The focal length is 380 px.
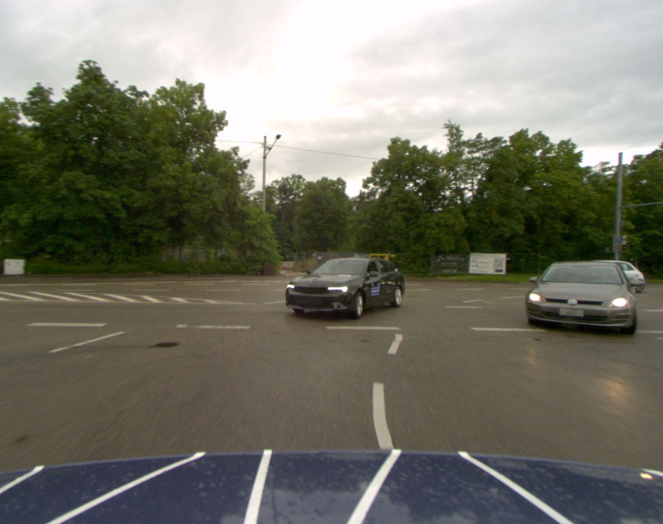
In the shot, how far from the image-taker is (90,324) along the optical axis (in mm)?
7699

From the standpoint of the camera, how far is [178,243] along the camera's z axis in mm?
33340

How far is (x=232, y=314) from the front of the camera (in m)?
9.76

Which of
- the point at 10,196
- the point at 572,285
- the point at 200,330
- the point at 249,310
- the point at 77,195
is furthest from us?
the point at 10,196

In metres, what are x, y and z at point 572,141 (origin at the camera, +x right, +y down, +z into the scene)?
(19.46, -10.08, 35.59)

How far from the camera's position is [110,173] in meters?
23.4

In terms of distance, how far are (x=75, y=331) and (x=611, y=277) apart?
12554 mm

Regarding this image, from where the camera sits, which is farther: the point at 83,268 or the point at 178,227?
the point at 178,227

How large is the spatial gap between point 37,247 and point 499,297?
28.0 meters

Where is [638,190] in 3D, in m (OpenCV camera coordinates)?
(27.61, -6.59, 40.51)

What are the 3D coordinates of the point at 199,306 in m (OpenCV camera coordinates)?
(-4.03, 1.35, 10.92)

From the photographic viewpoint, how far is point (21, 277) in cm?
2106

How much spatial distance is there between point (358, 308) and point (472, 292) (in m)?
9.53

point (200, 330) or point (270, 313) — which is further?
point (270, 313)

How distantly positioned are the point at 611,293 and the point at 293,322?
21.8 feet

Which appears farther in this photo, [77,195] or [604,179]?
[604,179]

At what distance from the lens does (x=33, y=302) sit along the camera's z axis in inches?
413

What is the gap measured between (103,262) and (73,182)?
6.21m

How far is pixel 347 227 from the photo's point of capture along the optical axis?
51103mm

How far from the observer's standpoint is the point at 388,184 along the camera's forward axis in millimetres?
37680

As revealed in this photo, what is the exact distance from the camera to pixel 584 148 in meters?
40.8

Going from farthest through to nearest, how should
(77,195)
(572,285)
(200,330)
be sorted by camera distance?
(77,195) → (572,285) → (200,330)

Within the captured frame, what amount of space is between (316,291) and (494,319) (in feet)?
14.3
